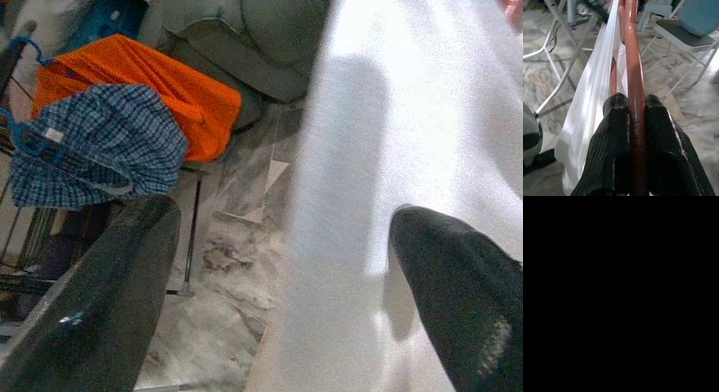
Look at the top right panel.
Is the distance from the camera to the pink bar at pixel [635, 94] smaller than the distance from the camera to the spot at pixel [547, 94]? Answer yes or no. Yes.
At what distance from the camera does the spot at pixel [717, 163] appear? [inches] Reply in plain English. The camera is separated from the spot at pixel [717, 163] by 35.6 in.
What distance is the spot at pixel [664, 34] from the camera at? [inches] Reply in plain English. Seen from the camera, the spot at pixel [664, 34] lies at a depth of 40.6 in.
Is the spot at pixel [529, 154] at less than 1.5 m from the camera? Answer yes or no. Yes.
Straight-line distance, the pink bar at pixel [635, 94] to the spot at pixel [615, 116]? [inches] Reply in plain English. Straight-line distance, the pink bar at pixel [635, 94] to the spot at pixel [615, 116]: 0.7 in.
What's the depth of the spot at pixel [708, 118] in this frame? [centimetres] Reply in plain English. The depth of the spot at pixel [708, 118] is 111.2 cm.
